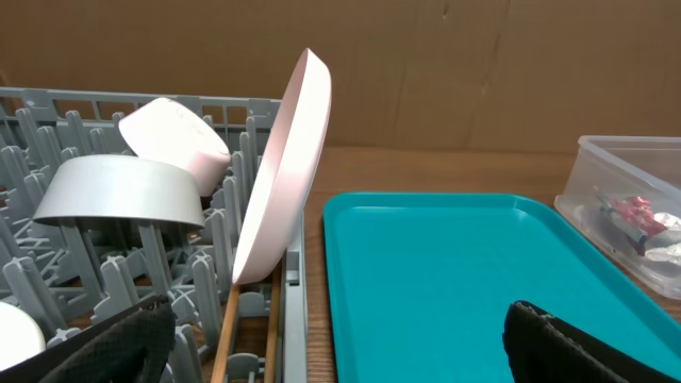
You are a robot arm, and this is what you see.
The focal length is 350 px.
(1) If the end effector travels 20 in straight along where it's pointed, does it stop short of the dish rack at (46, 137)? (Y/N)
Solution: N.
(2) Could you tell me how far to the left or right the dish rack at (46, 137) is from the fingers?
Solution: Roughly 13.1 in to the left for the dish rack at (46, 137).
